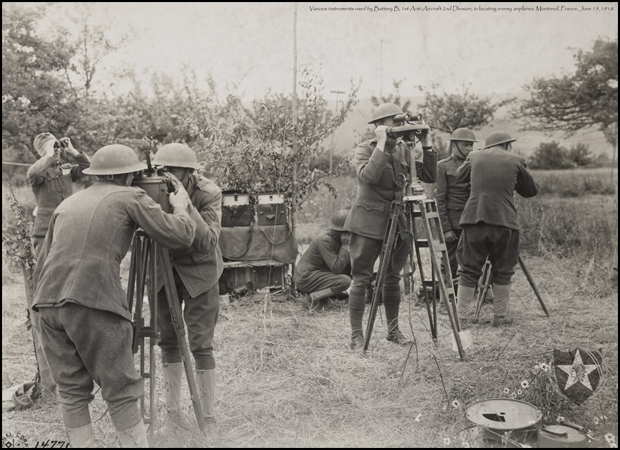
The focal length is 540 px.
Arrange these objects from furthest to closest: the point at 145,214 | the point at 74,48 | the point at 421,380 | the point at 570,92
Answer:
the point at 74,48
the point at 570,92
the point at 421,380
the point at 145,214

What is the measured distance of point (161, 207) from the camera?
337cm

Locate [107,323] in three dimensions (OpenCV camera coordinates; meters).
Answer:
(-1.11, 0.54, 2.97)

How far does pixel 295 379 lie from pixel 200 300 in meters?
1.46

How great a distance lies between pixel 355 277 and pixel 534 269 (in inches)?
171

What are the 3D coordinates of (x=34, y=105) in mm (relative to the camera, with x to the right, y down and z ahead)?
(-6086, -2643, 11969)

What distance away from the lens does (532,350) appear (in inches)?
188

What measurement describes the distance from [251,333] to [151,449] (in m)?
2.68

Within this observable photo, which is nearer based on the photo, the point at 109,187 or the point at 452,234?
the point at 109,187

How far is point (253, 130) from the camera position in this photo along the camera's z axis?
7305mm

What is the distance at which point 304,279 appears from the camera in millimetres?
6879

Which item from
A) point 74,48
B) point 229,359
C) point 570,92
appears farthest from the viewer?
point 74,48

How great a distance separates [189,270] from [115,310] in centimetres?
65

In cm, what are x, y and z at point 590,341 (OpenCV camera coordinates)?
(266, 111, 514)

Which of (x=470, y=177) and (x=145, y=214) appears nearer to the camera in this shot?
(x=145, y=214)

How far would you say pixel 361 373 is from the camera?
463cm

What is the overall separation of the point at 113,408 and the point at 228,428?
0.97 metres

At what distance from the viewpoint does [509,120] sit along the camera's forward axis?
38.4 feet

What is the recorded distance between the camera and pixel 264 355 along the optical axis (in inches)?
203

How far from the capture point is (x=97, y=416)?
3986 millimetres

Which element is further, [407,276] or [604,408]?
[407,276]

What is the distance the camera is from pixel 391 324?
5305mm

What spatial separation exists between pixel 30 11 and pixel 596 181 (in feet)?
41.5
